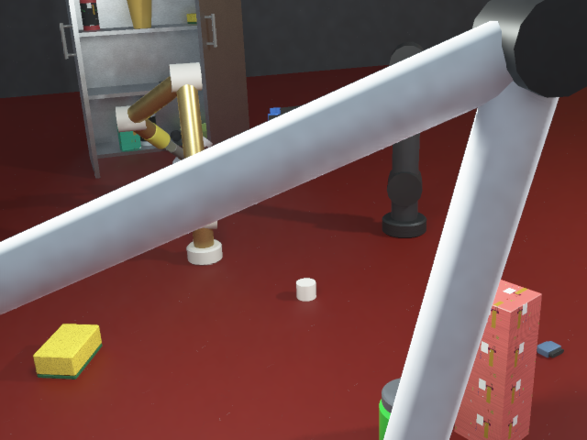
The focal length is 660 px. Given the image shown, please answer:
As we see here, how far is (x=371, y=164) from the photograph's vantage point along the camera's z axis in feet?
6.88

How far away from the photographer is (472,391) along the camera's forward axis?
81.3 cm

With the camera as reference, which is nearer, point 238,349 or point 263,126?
point 263,126

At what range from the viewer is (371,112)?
0.40 meters

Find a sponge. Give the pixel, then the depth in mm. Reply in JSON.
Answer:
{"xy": [68, 351], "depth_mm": 1012}

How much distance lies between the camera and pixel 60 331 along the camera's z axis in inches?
42.23

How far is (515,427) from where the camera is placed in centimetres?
81.7

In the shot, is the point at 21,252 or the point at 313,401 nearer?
the point at 21,252

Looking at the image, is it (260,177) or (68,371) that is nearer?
(260,177)

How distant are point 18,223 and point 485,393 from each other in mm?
1335

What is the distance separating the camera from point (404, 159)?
1.45 metres

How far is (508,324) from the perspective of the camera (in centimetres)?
74.5

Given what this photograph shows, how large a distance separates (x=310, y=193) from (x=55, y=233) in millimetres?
1423

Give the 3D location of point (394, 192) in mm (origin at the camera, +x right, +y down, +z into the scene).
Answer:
(227, -61, 1467)

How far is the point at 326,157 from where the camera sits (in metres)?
0.41

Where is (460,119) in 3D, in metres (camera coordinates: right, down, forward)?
(0.685, -0.411, 2.683)

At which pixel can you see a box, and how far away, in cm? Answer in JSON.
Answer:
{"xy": [503, 369], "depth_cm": 76.7}

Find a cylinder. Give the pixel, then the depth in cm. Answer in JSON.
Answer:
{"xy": [305, 290], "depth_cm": 121.6}

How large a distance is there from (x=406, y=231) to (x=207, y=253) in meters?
0.45

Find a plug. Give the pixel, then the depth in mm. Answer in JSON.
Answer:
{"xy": [549, 349], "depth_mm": 1012}

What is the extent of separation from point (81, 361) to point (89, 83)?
1.64 m
